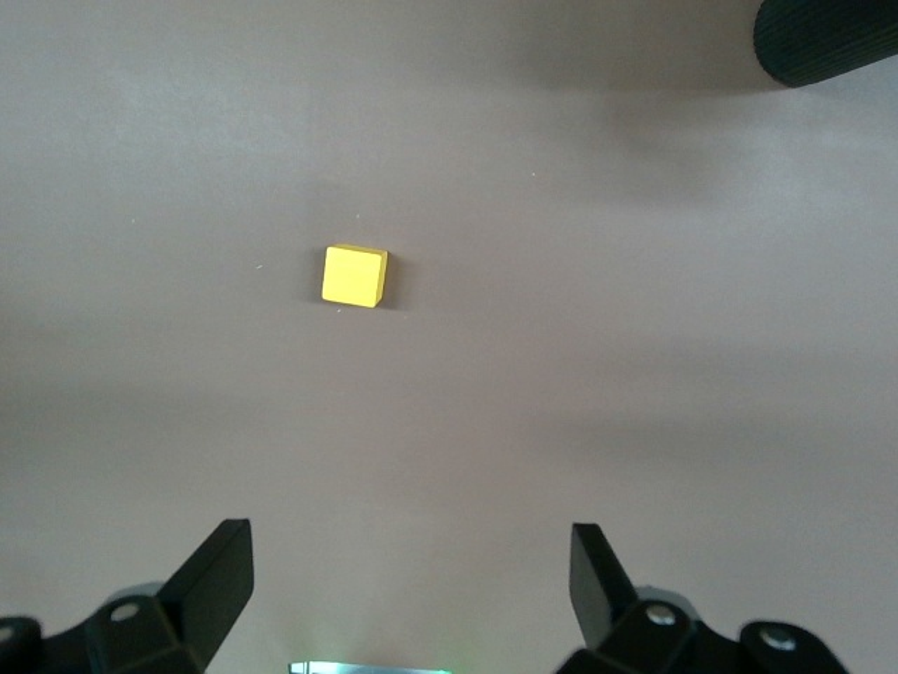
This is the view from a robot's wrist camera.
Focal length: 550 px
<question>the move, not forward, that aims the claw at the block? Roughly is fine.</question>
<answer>Move the gripper 8 cm to the left and 8 cm up.</answer>
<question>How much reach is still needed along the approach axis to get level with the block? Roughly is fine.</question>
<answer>It's 34 cm.</answer>
